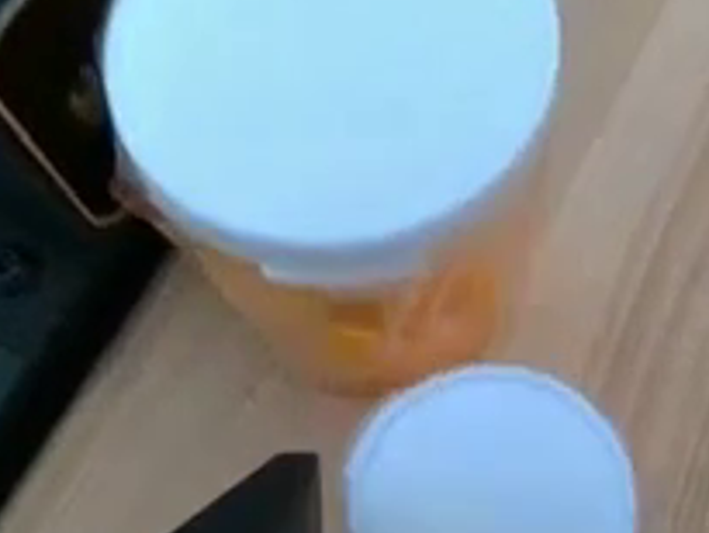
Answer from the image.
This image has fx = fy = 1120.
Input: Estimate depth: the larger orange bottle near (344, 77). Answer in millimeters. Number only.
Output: 111
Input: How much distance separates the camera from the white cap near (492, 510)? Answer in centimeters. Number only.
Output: 9.7
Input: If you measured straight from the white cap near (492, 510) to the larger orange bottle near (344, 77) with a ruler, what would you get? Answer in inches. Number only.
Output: 1.7
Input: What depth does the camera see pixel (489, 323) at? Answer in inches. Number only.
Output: 6.4
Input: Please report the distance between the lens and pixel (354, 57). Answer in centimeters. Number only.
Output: 11.2
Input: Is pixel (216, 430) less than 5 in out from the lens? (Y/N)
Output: N
